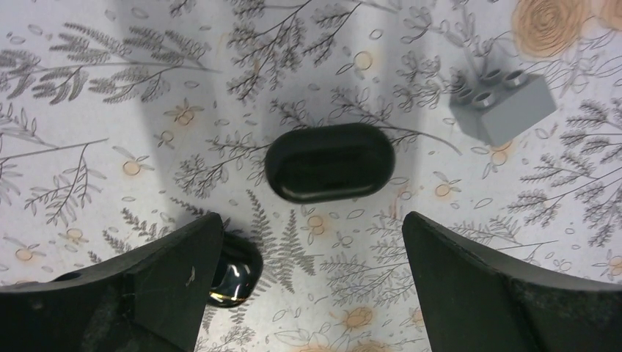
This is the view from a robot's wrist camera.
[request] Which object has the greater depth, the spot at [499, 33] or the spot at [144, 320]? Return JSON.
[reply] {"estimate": "spot at [499, 33]"}
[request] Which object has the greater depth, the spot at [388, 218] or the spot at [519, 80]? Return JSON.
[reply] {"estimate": "spot at [388, 218]"}
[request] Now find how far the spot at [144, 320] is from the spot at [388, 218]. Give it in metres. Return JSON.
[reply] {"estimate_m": 0.144}
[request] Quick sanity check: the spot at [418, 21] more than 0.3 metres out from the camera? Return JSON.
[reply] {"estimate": false}
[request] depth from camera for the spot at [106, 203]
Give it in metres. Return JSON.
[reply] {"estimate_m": 0.176}
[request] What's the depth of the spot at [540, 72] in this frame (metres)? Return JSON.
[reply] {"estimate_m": 0.168}
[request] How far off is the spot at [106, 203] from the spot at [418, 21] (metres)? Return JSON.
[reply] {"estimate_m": 0.192}
